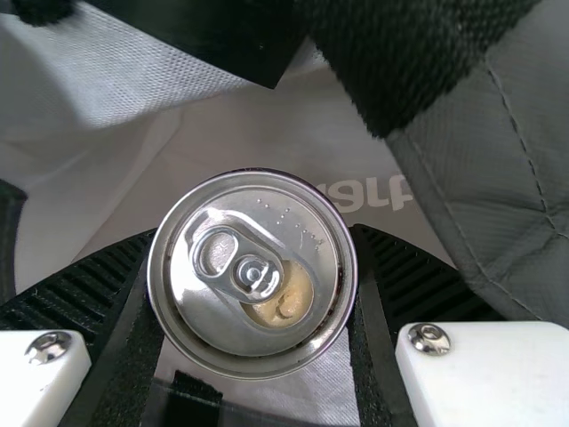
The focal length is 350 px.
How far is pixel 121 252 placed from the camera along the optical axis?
3.88 inches

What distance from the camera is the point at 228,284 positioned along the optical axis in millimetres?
86

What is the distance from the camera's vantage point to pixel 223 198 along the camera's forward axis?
93mm

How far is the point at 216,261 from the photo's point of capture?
89mm

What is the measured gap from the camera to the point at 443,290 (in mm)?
83

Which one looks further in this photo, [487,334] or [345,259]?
[345,259]

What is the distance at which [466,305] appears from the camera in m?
0.079

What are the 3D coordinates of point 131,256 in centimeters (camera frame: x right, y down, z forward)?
(-4.3, 1.2, 9.8)

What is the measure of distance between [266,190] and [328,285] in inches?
1.17

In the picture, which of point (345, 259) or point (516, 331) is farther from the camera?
point (345, 259)

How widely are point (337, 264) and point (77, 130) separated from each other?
0.112 meters

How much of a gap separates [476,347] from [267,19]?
78 mm

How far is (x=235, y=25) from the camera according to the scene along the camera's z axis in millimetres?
74

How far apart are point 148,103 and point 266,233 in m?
0.062

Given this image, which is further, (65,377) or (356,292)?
(356,292)

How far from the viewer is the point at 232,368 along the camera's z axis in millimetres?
88

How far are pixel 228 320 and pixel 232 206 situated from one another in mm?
30

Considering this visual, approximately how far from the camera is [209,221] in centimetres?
9.2

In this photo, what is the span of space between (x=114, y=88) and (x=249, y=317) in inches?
3.39

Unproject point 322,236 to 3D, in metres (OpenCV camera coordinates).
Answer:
(0.010, 0.006, 0.092)

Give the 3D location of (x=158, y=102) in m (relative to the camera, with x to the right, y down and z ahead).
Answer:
(-0.041, -0.036, 0.113)
